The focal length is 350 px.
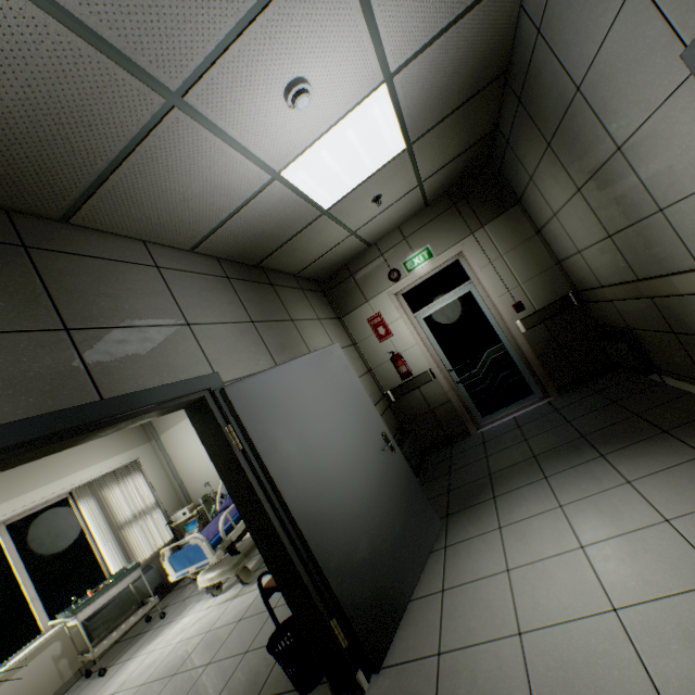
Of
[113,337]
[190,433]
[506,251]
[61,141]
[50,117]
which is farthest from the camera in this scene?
[190,433]

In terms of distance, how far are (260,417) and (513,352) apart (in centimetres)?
413

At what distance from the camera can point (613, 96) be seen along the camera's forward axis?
2078 millimetres

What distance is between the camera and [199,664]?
341 cm

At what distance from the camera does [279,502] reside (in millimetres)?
2258

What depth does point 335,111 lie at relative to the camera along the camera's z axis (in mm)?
2344

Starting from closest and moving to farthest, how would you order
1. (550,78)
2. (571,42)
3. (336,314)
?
1. (571,42)
2. (550,78)
3. (336,314)

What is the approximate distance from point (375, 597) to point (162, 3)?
3.33 metres

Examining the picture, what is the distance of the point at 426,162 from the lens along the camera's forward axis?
3779mm

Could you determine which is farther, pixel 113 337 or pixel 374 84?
pixel 374 84

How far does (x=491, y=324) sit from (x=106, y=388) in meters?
4.85

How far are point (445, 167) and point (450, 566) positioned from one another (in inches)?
164

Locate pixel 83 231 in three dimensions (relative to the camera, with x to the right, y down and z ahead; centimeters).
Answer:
(-161, -71, 212)

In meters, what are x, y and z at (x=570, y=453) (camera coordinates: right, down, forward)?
(2.14, 1.02, 3.34)

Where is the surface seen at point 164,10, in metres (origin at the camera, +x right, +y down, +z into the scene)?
(-0.71, -1.32, 1.36)

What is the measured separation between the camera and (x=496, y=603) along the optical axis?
2.19 meters

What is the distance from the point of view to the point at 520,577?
228 cm

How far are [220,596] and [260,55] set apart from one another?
579 centimetres

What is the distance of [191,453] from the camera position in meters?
6.98

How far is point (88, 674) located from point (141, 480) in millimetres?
2776

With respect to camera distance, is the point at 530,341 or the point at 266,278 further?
the point at 530,341

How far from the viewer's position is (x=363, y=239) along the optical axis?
197 inches

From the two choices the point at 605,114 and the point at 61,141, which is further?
the point at 605,114
